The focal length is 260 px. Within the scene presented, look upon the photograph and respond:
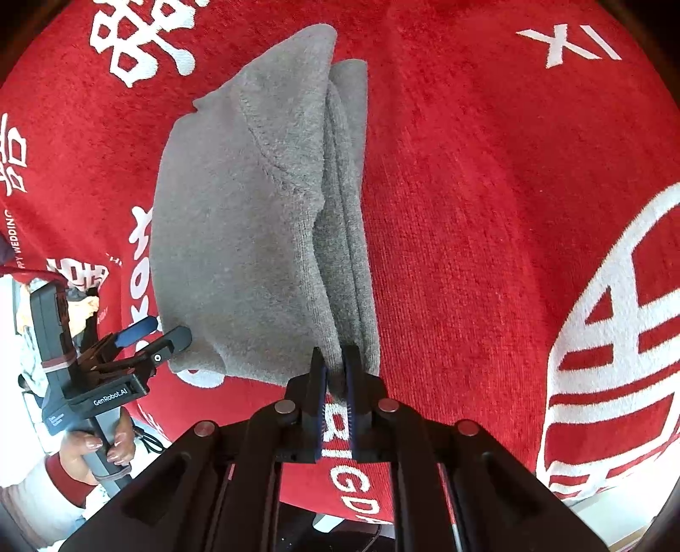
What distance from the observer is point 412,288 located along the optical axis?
137 millimetres

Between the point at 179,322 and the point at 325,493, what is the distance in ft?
0.624

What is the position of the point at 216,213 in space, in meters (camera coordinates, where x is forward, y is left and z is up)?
(0.172, 0.086, 0.054)

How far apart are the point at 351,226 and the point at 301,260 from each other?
0.099ft

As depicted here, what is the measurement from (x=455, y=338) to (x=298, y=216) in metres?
0.102

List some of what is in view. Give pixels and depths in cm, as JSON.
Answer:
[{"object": "garment", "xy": [254, 221], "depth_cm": 15.7}, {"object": "red cloth", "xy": [488, 212], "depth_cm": 12.5}]

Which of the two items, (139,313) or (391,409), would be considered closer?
(391,409)

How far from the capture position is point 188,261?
184 millimetres

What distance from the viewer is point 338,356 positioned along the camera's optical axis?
4.46 inches

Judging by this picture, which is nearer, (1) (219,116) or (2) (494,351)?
(2) (494,351)

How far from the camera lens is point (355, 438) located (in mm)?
71

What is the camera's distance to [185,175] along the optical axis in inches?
7.39

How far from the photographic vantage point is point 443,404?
0.416 ft

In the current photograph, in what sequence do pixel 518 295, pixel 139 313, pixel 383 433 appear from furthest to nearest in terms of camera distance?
pixel 139 313, pixel 518 295, pixel 383 433

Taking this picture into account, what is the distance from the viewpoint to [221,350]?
175 millimetres

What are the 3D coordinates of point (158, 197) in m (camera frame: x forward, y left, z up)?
(0.200, 0.170, 0.087)

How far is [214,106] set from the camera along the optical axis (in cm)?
19.2

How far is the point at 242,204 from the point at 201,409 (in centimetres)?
23.1
